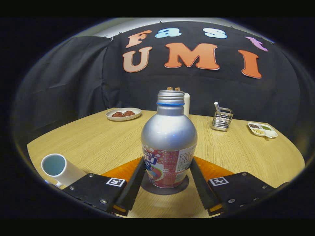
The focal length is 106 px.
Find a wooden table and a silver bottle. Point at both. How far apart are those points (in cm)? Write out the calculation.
Wooden table: at (99, 141), depth ≈ 32.1 cm
Silver bottle: at (168, 141), depth ≈ 10.0 cm
Offset in the image plane ≈ 24.9 cm
Depth offset = 32.1 - 10.0 = 22.1 cm
Straight-line distance = √(offset in the image plane² + depth offset²) = √(24.9² + 22.1²) = 33.3 cm
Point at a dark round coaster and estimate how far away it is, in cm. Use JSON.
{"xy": [165, 191], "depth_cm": 14.7}
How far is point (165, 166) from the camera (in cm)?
11.1
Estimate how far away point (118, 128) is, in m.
0.435
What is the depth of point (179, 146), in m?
0.102
